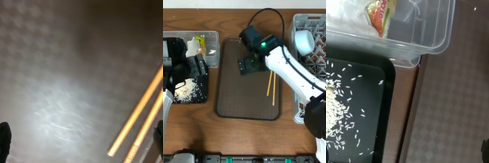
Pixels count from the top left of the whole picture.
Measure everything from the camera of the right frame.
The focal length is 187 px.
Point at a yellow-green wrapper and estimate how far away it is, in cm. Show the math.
Pixel: (382, 8)
Edge pixels: (372, 2), (394, 10)
Span in pixels = √((394 - 372)² + (10 - 2)²) = 23 px
True span ≈ 3.4 cm
Depth = focal length × true span / span in pixels = 187 × 3.4 / 23 = 27.6 cm
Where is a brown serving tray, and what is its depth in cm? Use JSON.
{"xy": [465, 106], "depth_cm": 33.7}
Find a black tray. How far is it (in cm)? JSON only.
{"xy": [373, 122], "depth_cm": 29.7}
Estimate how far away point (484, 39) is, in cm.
35.9
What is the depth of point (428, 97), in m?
0.322
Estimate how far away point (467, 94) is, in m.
0.340
